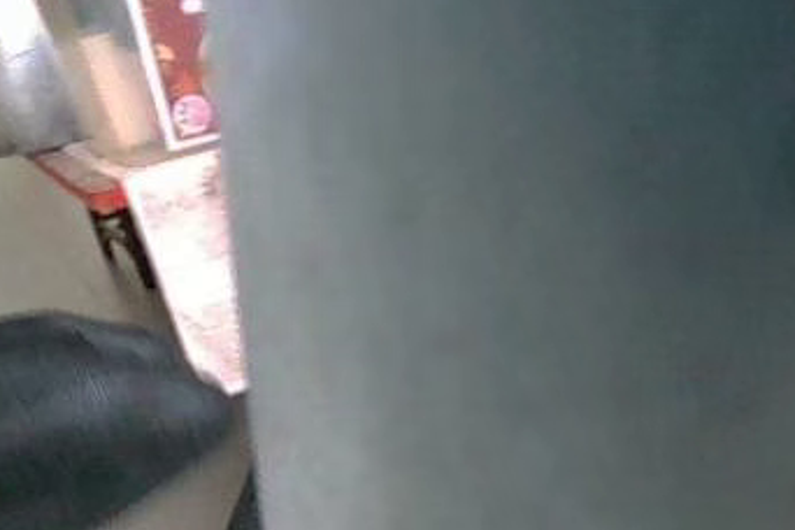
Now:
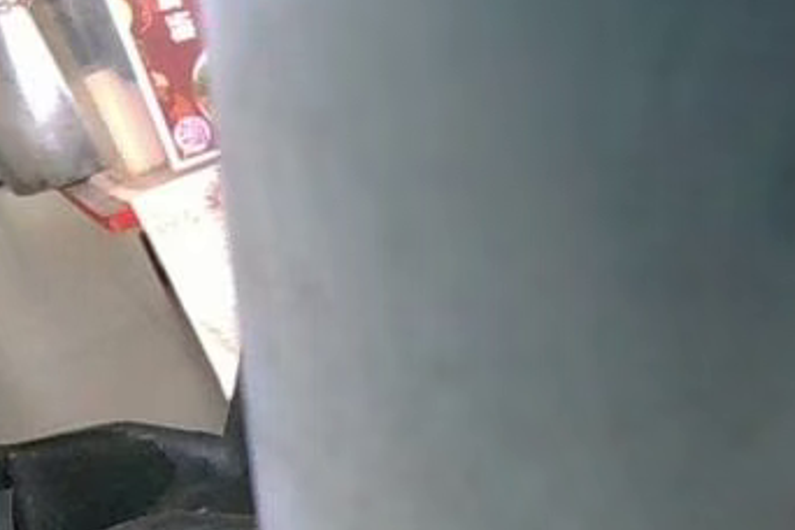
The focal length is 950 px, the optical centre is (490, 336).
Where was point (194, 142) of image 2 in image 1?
[193, 123]
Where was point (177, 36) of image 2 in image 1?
[188, 7]
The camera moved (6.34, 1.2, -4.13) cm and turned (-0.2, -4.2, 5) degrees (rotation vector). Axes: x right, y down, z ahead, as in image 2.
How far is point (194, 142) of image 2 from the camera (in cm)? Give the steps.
Match in image 1: (193, 123)
Lens distortion: small
Without the rotation = (193, 123) rotated by (0.2, 4.2, -5) degrees = (251, 147)
Parallax in x = 251 − 194 = 57 px
Pixels from centre = 251 − 490 = -239 px
Depth = (focal length × move right − pixels from centre × move ahead) / parallax = (950 × 6.34 − (-239) × (-4.13)) / 57 = (6023 − 987.07) / 57 = 5035.93 / 57 = 88.3 cm
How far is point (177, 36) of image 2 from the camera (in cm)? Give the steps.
Match in image 1: (188, 7)
Lens distortion: small
Without the rotation = (188, 7) rotated by (0.2, 4.2, -5) degrees = (236, 34)
Parallax in x = 236 − 177 = 59 px
Pixels from centre = 236 − 490 = -254 px
Depth = (focal length × move right − pixels from centre × move ahead) / parallax = (950 × 6.34 − (-254) × (-4.13)) / 59 = (6023 − 1049.02) / 59 = 4973.98 / 59 = 84.3 cm
